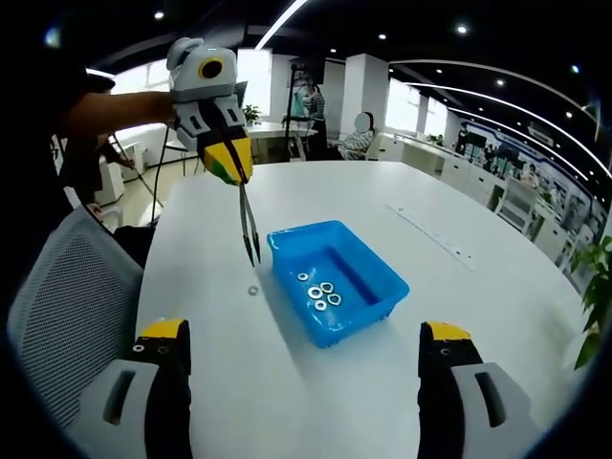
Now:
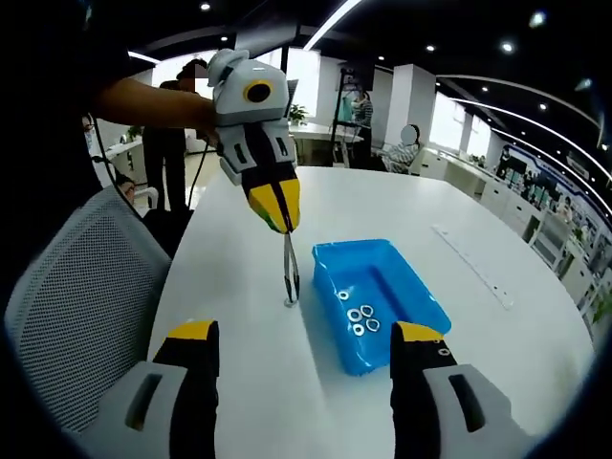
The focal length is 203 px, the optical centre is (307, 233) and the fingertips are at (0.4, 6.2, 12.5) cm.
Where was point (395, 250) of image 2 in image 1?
[347, 229]
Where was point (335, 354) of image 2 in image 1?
[301, 330]
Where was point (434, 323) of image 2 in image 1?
[393, 290]
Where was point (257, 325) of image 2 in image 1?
[226, 316]
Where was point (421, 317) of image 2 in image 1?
[379, 287]
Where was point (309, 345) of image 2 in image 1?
[276, 326]
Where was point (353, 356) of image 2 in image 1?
[319, 329]
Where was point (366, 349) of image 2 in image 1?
[331, 322]
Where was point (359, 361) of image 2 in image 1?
[325, 334]
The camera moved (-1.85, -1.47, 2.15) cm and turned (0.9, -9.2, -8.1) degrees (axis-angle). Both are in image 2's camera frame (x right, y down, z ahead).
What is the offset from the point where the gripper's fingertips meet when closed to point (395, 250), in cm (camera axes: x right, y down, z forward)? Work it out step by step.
Match in image 1: (347, 229)
Lens distortion: too large to triangulate
Estimated depth ~ 27.0 cm
Right of the camera ~ 12.6 cm
Down from the camera ~ 2.3 cm
From the fingertips = (right, down, depth) - fingertips = (12.6, 2.3, 27.0) - (0.4, 6.2, 12.5) = (12.2, -3.9, 14.5) cm
Between the fingers? no
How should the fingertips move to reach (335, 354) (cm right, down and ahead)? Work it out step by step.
Match in image 1: (301, 330)
Lens distortion: too large to triangulate
Estimated depth ~ 19.1 cm
Right of the camera ~ 3.0 cm
Down from the camera ~ 13.1 cm
From the fingertips = (right, down, depth) - fingertips = (3.0, 13.1, 19.1) - (0.4, 6.2, 12.5) = (2.6, 6.9, 6.6) cm
Between the fingers? no
